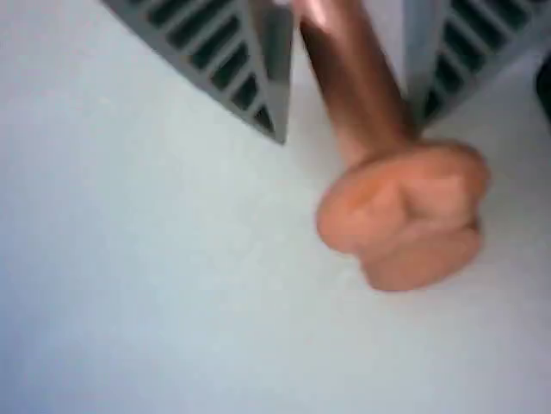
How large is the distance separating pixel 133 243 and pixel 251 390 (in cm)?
7.2

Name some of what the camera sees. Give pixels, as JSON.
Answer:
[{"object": "copper bolt", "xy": [379, 165]}]

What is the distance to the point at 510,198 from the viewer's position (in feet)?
0.422

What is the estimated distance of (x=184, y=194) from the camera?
0.396 ft

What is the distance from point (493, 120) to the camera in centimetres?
11.9

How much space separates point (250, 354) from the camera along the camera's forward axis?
141mm

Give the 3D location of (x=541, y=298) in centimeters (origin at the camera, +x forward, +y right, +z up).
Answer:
(14.4, 10.1, -3.5)

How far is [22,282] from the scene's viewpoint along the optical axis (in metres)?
0.125

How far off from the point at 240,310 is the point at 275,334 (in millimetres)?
16

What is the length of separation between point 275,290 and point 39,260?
75 mm

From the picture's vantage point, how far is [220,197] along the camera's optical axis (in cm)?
12.2

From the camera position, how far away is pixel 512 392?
159 mm

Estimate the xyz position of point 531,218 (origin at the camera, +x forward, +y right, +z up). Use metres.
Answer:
(0.132, 0.089, -0.006)

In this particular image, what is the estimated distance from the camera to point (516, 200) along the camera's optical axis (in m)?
0.129
